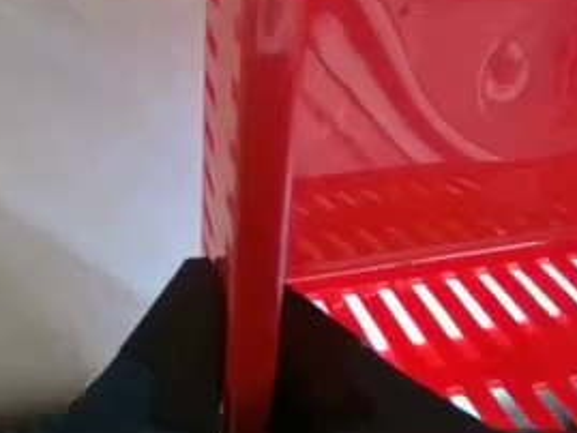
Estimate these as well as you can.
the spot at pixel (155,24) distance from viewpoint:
14.7 centimetres
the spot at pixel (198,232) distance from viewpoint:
18.4 centimetres
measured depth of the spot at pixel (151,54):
15.0 centimetres
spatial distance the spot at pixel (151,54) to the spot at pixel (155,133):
2.0 centimetres
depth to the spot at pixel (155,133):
16.2 centimetres
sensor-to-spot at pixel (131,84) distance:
15.2 centimetres
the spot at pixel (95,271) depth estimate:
17.8 centimetres
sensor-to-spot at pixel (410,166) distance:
17.9 centimetres
